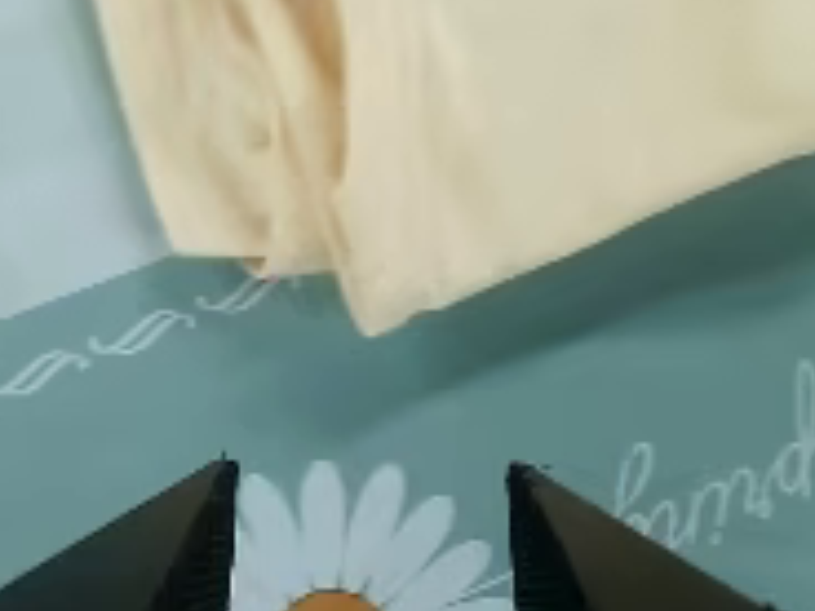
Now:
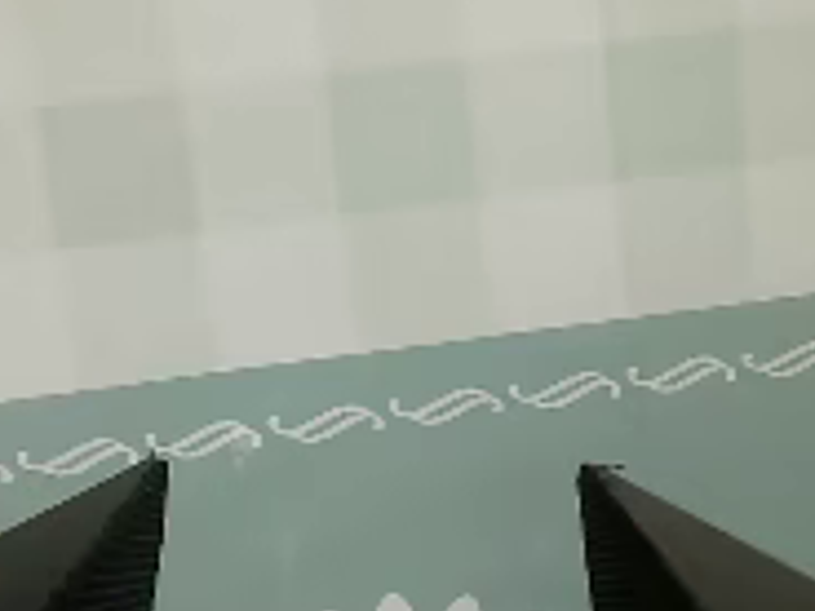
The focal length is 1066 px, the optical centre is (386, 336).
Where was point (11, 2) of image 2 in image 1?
out of view
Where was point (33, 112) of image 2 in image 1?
out of view
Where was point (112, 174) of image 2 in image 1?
out of view
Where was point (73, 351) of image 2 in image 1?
out of view
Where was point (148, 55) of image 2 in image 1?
out of view
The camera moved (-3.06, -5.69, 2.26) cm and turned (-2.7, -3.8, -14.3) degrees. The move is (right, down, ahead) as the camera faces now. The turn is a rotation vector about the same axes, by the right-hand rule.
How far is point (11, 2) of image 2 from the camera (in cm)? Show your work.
Same point in image 1: out of view, so can't triangulate
Depth ≈ 28.6 cm
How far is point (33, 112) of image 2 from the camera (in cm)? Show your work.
Same point in image 1: out of view, so can't triangulate
Depth ≈ 28.9 cm
